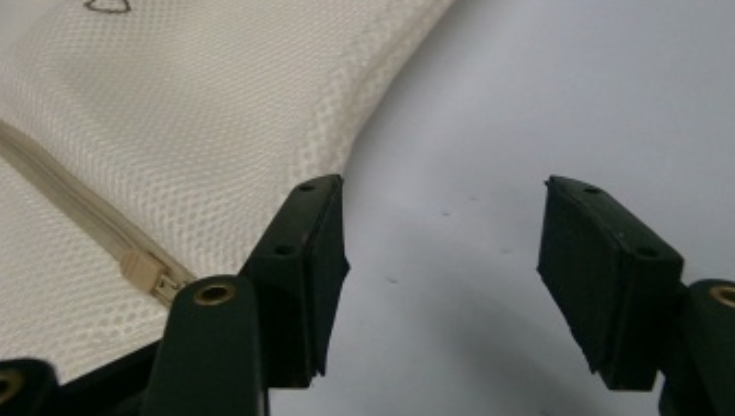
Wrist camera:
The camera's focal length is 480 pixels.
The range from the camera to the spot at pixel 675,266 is 7 centimetres.
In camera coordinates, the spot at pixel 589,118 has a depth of 15 centimetres.
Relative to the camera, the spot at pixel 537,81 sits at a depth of 17 centimetres.
